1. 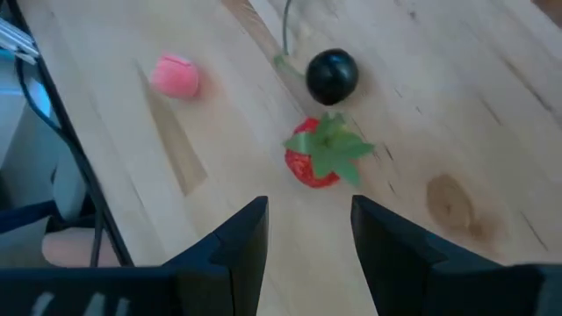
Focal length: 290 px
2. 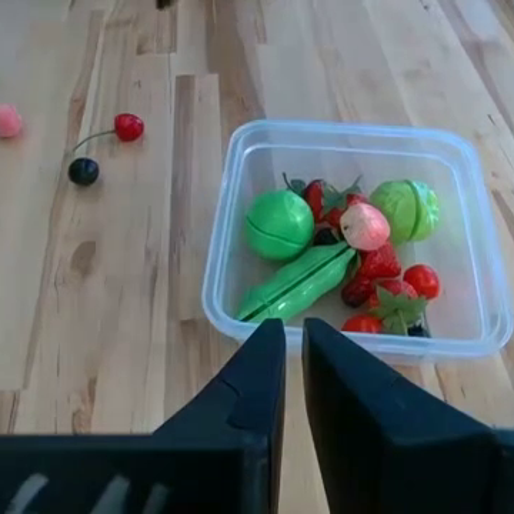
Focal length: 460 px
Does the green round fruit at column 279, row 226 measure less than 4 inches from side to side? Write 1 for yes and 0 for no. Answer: 1
